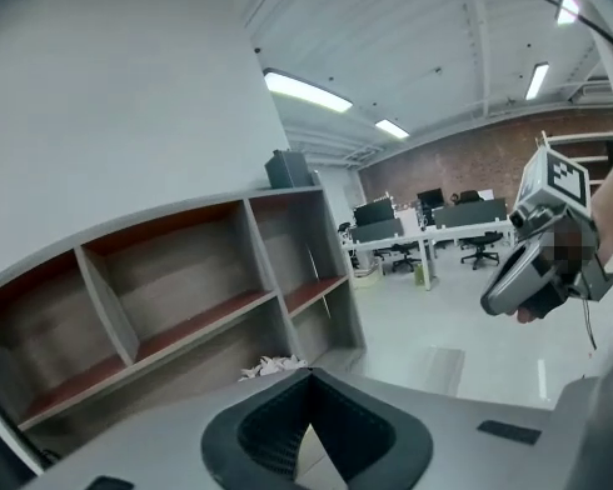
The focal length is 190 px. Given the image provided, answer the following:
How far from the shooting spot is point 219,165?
0.503 m

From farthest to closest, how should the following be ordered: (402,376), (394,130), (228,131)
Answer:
(394,130) → (228,131) → (402,376)

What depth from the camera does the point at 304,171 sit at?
546mm

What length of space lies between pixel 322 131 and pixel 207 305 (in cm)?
372.3

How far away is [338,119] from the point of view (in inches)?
119.65

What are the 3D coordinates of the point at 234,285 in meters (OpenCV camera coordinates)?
(-0.190, 0.104, 0.471)

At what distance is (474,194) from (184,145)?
371.0 centimetres

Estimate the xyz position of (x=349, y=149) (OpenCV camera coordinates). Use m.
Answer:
(0.972, -2.216, 4.157)

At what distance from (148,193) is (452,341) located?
195.3 centimetres

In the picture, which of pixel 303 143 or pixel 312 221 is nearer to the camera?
pixel 312 221

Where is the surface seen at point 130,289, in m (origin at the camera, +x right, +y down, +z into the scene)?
(-0.378, 0.081, 0.312)

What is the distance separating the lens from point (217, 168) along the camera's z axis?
49.6cm

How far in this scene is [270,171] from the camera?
54.8 centimetres

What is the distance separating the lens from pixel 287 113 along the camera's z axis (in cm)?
252.2

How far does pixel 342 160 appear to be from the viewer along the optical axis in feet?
14.790

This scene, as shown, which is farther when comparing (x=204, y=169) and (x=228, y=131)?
(x=228, y=131)

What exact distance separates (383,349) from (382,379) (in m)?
0.135

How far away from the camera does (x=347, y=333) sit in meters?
0.633

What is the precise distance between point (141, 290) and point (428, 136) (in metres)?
5.499

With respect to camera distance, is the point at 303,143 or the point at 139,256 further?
the point at 303,143

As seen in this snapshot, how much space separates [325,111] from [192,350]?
11.158 ft

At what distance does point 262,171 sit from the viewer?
595 millimetres

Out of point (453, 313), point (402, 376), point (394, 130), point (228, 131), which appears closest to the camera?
point (402, 376)
